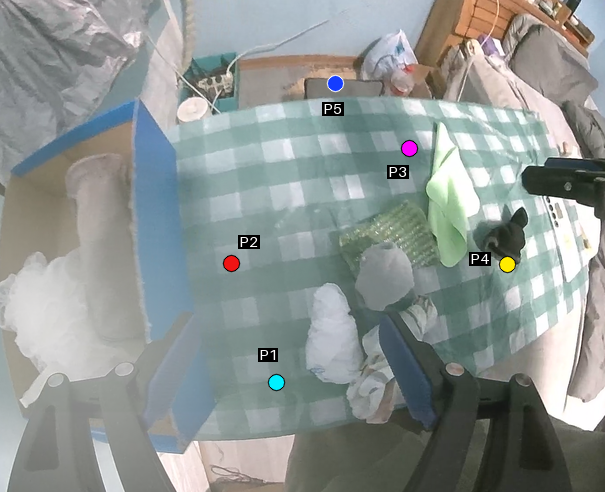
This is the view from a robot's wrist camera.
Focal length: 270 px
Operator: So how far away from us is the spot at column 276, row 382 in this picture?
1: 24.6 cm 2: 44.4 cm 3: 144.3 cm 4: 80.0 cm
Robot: 1: 24.6 cm
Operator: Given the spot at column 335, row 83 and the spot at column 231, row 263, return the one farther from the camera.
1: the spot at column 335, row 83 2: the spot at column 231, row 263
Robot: 1: the spot at column 335, row 83
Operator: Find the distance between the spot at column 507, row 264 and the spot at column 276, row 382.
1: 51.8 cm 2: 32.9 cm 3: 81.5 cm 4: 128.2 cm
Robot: 2: 32.9 cm
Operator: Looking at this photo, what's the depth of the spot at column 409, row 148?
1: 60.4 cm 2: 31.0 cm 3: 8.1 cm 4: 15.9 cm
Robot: 2: 31.0 cm
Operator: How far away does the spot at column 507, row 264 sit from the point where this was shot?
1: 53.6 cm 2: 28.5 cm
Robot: 2: 28.5 cm
